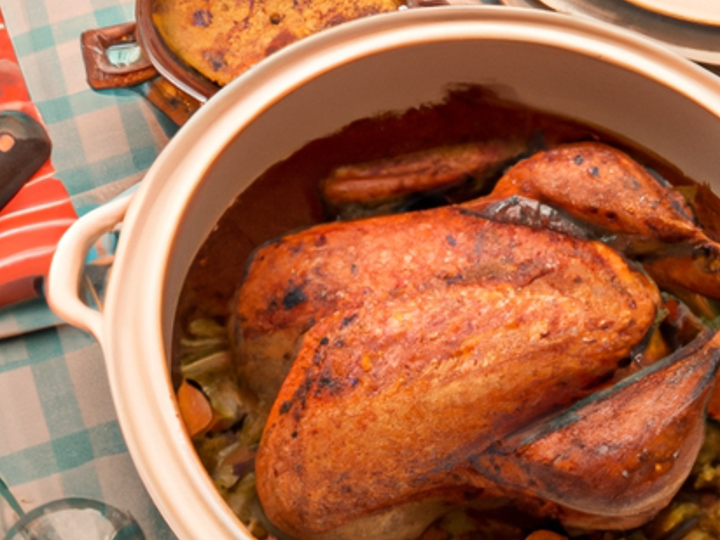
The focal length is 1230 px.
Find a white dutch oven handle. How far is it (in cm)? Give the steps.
Pixel: (76, 266)
Edges: (65, 320), (102, 205)
Size in pixels = √((102 - 65)² + (320 - 205)²) = 121 px
Real size ≈ 5.0 cm
Depth = focal length · real size / size in pixels = 1230 · 5.0 / 121 = 50.8 cm
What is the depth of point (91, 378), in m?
0.660
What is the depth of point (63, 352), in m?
0.664
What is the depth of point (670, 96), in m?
0.556
